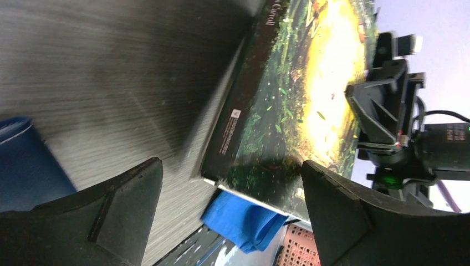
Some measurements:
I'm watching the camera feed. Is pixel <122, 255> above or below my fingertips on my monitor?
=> below
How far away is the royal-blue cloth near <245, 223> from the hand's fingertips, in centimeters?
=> 31.6
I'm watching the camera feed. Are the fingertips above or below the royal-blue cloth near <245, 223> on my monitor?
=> above
